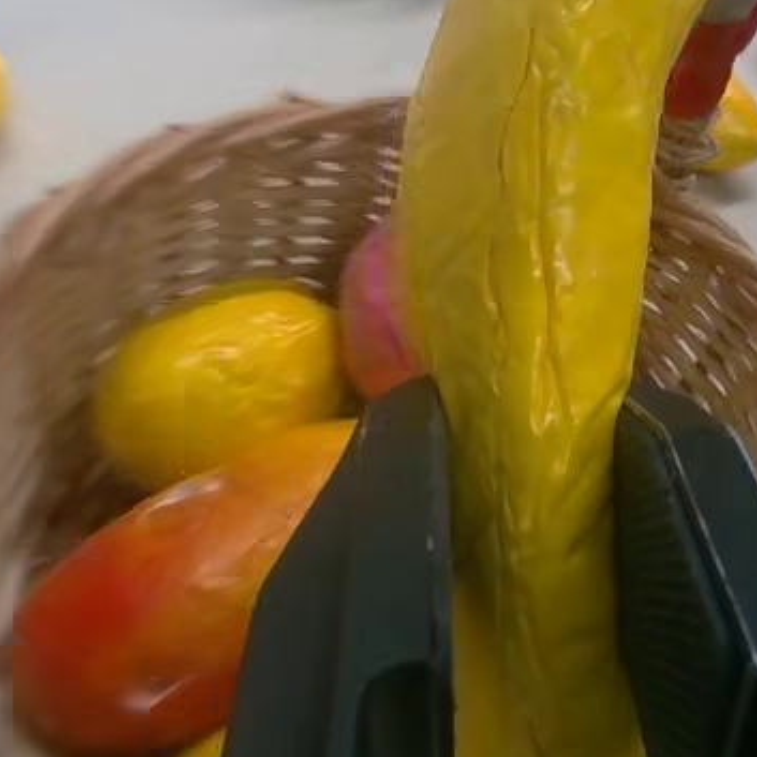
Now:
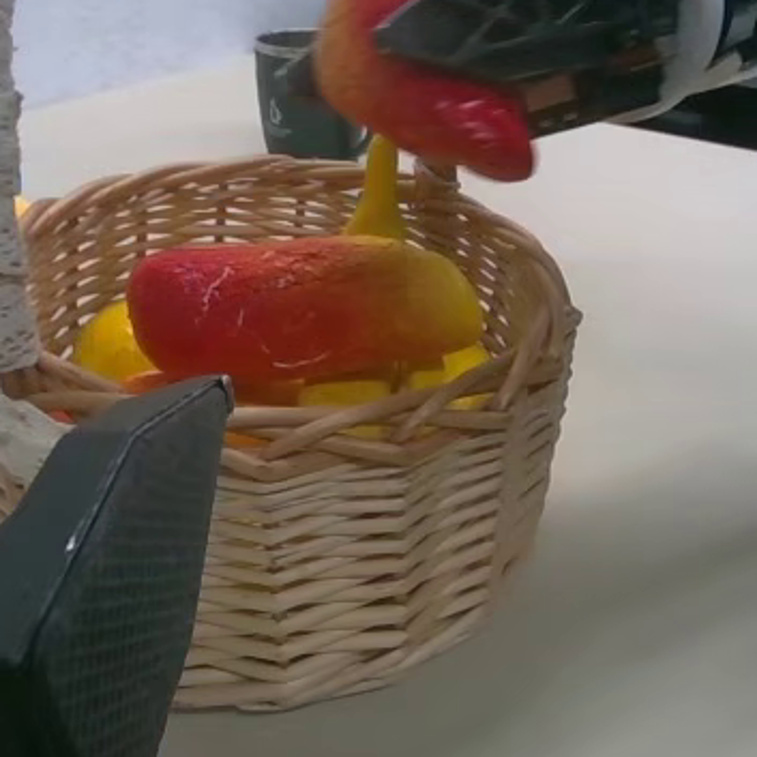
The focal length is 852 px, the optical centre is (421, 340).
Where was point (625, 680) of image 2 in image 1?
out of view
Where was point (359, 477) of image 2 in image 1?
out of view
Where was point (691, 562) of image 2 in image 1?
out of view
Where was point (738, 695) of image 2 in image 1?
out of view
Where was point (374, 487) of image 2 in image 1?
out of view
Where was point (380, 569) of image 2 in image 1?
out of view
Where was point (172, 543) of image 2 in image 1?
on the gripper
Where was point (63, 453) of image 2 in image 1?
on the gripper
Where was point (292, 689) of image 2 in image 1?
out of view
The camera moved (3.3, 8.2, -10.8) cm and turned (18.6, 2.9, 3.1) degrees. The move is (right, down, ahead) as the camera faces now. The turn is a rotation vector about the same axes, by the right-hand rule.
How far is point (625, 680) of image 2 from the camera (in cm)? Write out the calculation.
In image 1: out of view, so can't triangulate
Depth by eye ≈ 26.4 cm
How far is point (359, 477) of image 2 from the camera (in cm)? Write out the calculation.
In image 1: out of view, so can't triangulate
Depth by eye ≈ 20.3 cm
